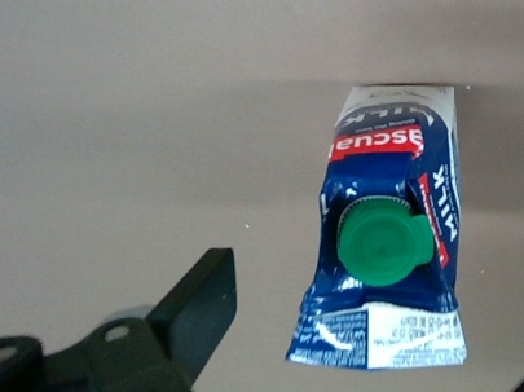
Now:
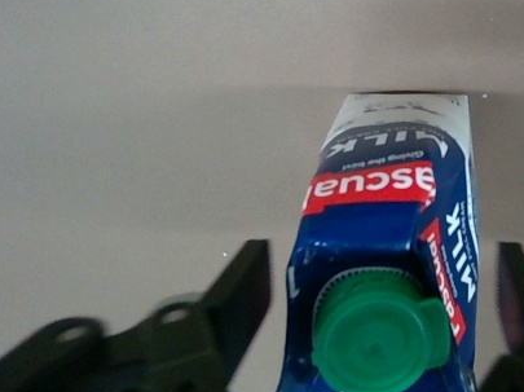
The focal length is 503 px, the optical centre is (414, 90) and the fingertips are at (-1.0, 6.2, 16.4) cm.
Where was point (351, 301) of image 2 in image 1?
[365, 215]
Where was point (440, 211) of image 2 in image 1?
[428, 168]
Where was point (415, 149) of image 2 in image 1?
[409, 118]
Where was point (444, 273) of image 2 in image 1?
[431, 216]
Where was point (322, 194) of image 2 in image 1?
[342, 148]
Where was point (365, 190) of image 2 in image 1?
[373, 145]
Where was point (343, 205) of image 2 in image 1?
[357, 154]
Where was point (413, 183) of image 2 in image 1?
[407, 139]
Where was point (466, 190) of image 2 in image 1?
[449, 156]
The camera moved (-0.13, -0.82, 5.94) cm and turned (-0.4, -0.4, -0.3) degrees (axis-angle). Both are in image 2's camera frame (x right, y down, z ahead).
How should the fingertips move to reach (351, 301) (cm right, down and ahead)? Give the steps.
In image 1: (365, 215)
Lens distortion: small
Without the rotation = (365, 215) rotated by (0.4, 0.4, 0.3) degrees = (368, 211)
Disparity in y = 211 - 301 = -90 px
Pixels from centre = 211 - 90 = 121 px
Depth = (focal length * move down - pixels from centre * move ahead) / disparity = (503 * (-0.82) - 121 * 5.94) / (-90) = (-412.46 - 718.74) / (-90) = -1131.2 / (-90) = 12.6 cm
Right of the camera = (x - centre x) * depth / focal length = (351 - 414) * 12.6 / 503 = -1.6 cm
Down from the camera = (y - centre y) * depth / focal length = (301 - 90) * 12.6 / 503 = 5.3 cm
Offset = (right, down, depth) - fingertips = (-1.6, 5.3, 12.6) - (-1.0, 6.2, 16.4) = (-0.6, -0.9, -3.8) cm
Between the fingers? maybe
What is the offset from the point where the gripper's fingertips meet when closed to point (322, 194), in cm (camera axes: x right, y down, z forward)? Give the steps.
In image 1: (342, 148)
Lens distortion: small
Without the rotation = (342, 148) rotated by (0.4, 0.4, 0.3) degrees = (345, 144)
Disparity in y = 144 - 194 = -50 px
Pixels from centre = 144 - 90 = 54 px
Depth = (focal length * move down - pixels from centre * move ahead) / disparity = (503 * (-0.82) - 54 * 5.94) / (-50) = (-412.46 - 320.76) / (-50) = -733.22 / (-50) = 14.7 cm
Right of the camera = (x - centre x) * depth / focal length = (322 - 414) * 14.7 / 503 = -2.7 cm
Down from the camera = (y - centre y) * depth / focal length = (194 - 90) * 14.7 / 503 = 3.0 cm
Offset = (right, down, depth) - fingertips = (-2.7, 3.0, 14.7) - (-1.0, 6.2, 16.4) = (-1.7, -3.2, -1.7) cm
Between the fingers? no
